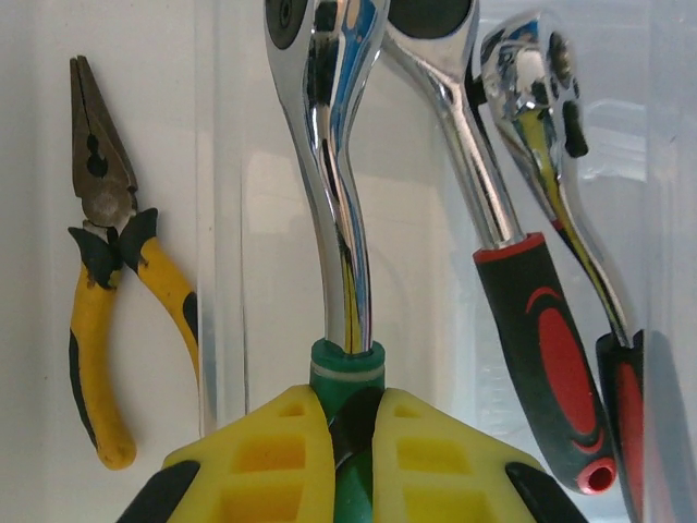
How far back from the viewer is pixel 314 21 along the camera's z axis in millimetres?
74

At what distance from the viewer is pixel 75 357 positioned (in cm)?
16.5

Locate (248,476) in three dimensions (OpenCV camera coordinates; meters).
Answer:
(-0.014, 0.030, 0.060)

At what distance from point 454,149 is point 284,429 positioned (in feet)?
0.245

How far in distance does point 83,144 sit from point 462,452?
0.571 ft

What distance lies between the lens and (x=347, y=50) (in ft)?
0.250

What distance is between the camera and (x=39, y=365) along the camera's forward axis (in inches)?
6.82

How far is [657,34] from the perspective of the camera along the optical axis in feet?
0.634

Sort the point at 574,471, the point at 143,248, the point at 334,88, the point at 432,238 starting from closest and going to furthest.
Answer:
the point at 334,88, the point at 574,471, the point at 143,248, the point at 432,238

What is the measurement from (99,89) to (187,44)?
0.040 m

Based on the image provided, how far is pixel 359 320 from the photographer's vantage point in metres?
0.087

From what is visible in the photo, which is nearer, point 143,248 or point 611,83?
point 143,248

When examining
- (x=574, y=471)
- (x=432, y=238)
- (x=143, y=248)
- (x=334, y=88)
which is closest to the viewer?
(x=334, y=88)

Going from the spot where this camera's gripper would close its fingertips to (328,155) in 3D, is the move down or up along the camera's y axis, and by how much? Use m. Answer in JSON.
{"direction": "up", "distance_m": 0.054}

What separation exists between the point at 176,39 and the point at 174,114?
1.22 inches

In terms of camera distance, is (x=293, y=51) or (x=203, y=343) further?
(x=203, y=343)

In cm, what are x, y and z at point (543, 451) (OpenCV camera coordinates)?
(5.1, 4.9, 10.9)

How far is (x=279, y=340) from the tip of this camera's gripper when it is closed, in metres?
0.092

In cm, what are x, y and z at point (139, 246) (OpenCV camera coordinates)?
(-8.0, -0.6, 16.6)

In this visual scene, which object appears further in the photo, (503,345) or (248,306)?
(248,306)

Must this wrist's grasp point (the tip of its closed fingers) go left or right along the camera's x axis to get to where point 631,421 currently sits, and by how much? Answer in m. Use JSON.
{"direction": "right", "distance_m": 0.064}

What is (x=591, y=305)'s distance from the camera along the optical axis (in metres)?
0.194

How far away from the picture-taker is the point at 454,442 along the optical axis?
0.070 meters

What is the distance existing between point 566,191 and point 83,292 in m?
0.169

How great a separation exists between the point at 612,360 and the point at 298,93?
0.094m

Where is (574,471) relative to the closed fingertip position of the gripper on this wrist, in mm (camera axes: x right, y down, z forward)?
(54, 17, 9)

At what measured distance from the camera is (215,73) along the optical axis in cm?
17.7
